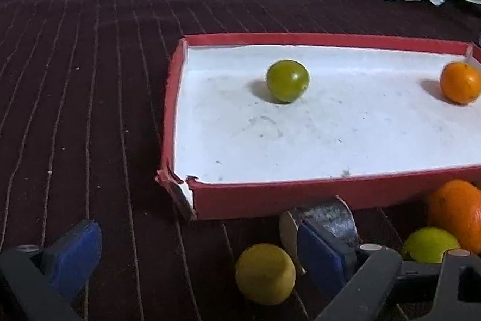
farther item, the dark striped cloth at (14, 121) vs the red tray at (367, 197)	The dark striped cloth
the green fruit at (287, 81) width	3.5 cm
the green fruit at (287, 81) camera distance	31.1 cm
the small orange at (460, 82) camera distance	30.7 cm
